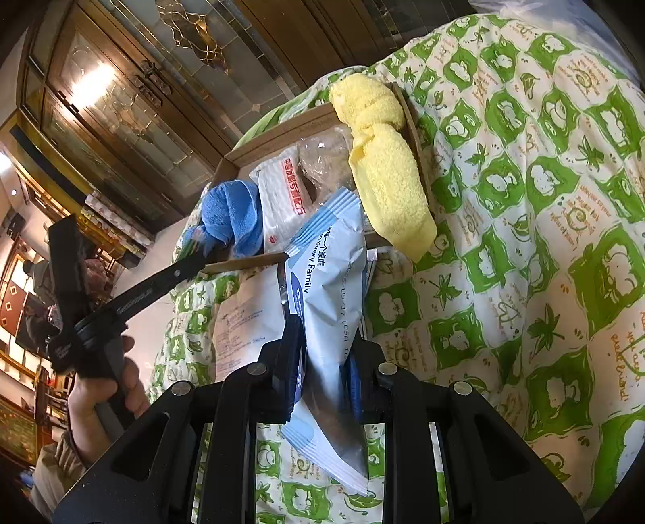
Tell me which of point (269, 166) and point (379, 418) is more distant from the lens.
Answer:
point (269, 166)
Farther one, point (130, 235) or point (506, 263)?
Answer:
point (130, 235)
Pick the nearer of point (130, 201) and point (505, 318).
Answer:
point (505, 318)
